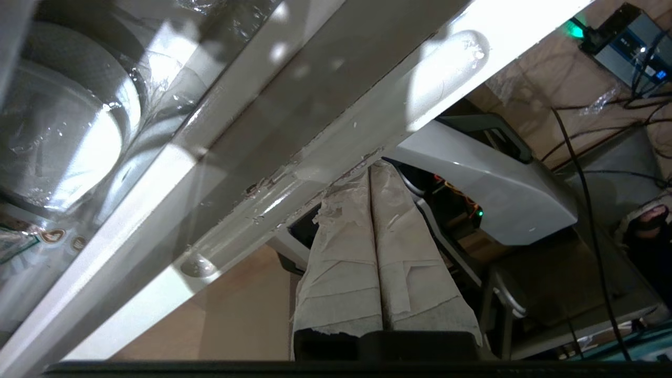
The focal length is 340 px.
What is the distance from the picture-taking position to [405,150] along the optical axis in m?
0.52

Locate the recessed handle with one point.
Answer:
(336, 153)

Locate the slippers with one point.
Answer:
(74, 132)

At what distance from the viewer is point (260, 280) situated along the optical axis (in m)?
1.33
